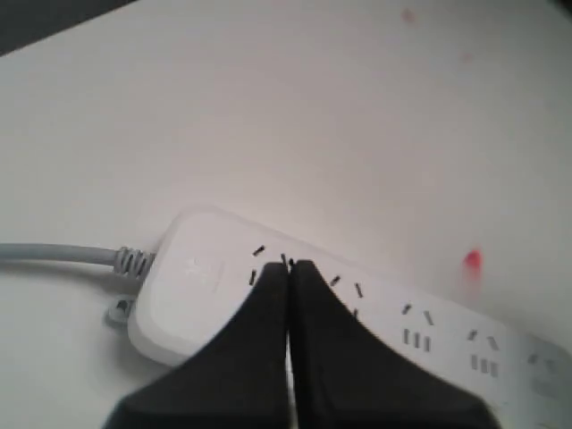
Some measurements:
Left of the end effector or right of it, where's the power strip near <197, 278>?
left
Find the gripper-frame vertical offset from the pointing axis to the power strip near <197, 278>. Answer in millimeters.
39 millimeters down
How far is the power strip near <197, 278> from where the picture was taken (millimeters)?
211 millimeters
